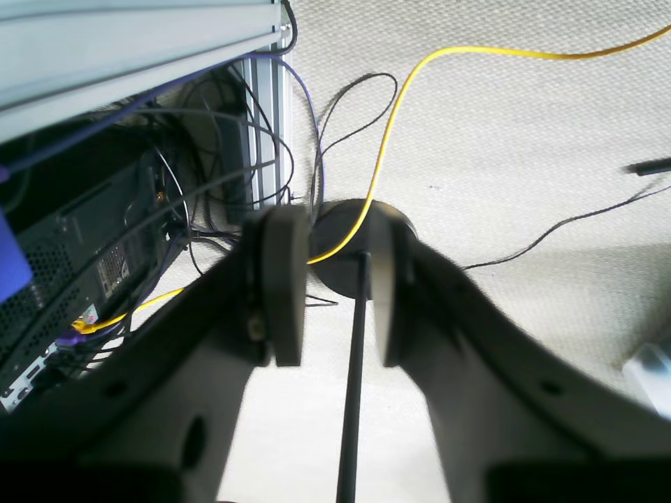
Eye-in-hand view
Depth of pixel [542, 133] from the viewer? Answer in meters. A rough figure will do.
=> 0.60
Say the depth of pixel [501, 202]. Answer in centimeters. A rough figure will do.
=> 67
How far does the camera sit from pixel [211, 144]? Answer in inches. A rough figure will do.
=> 25
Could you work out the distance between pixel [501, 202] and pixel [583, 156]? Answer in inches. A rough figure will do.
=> 5
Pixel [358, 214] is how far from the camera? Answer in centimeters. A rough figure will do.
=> 68
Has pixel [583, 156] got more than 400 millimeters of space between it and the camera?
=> Yes
